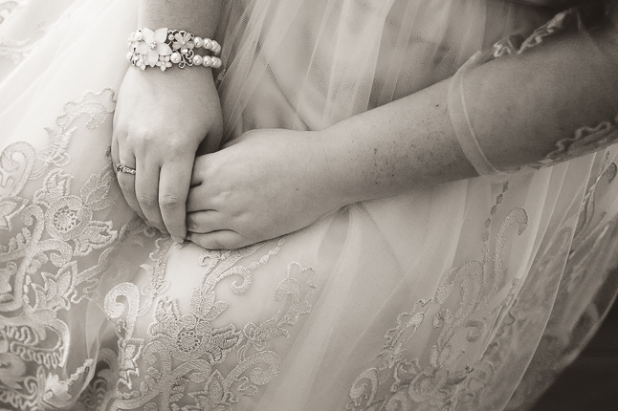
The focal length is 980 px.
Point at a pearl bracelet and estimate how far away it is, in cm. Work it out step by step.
Location: (171, 49)
Endpoints: (128, 47), (219, 52)
Apparent size = sqrt((219 - 128)^2 + (52 - 47)^2) = 91 px
Physical size ≈ 6.2 cm
Distance = focal length * physical size / apparent size = 980 * 6.2 / 91 = 66.8 cm
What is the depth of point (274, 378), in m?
0.651
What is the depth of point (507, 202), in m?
0.668
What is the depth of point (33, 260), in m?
0.667
